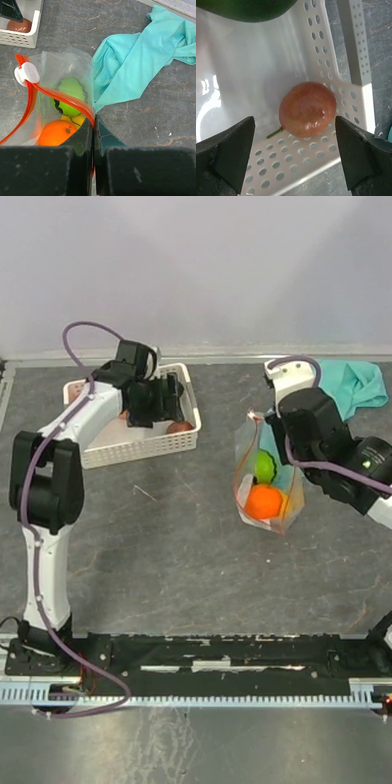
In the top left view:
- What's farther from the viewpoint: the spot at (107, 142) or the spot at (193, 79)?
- The spot at (193, 79) sits farther back.
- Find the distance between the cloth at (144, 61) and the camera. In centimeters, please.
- About 43.5 cm.
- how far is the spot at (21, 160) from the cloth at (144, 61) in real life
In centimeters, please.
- Estimated: 44.2 cm.
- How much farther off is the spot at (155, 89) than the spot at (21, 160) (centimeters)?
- 43.8 cm.
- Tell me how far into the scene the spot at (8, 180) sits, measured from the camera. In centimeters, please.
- The depth is 3.0 cm.
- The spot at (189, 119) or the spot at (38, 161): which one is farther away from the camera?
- The spot at (189, 119).
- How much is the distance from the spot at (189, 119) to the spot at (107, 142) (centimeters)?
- I get 47.7 cm.
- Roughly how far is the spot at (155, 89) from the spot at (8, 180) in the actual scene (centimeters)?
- It comes to 48.0 cm.
